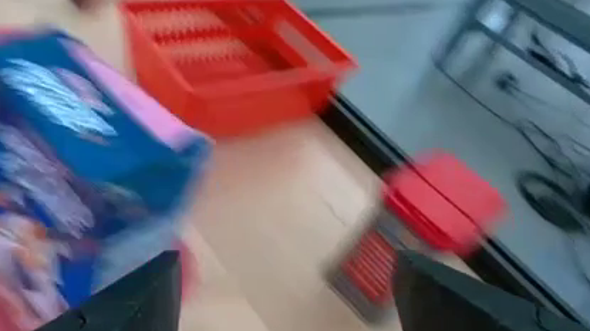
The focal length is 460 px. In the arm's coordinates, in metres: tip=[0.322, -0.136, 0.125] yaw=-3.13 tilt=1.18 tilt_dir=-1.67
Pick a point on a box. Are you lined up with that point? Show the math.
Box: at (94, 158)
Spot straight below the gripper: below the picture
Error right in the picture: about -0.052 m
Error up in the picture: about 0.031 m
Picture right, in the arm's axes = (cos(yaw), sin(yaw)) = (cos(-3.13), sin(-3.13)) = (-1.000, -0.012)
Picture up, in the arm's axes = (-sin(yaw), cos(yaw)) = (0.012, -1.000)
Move = error right * picture right + error up * picture up = -0.052 * (-1.000, -0.012) + 0.031 * (0.012, -1.000) = (0.052, -0.030) m
Goal = tip + move = (0.322, -0.136) + (0.052, -0.030) = (0.374, -0.166) m
Distance to move = sqrt(0.052^2 + (-0.030)^2) = 0.060 m
Lined up (within 0.02 m)? 0.060 >= 0.02, so no
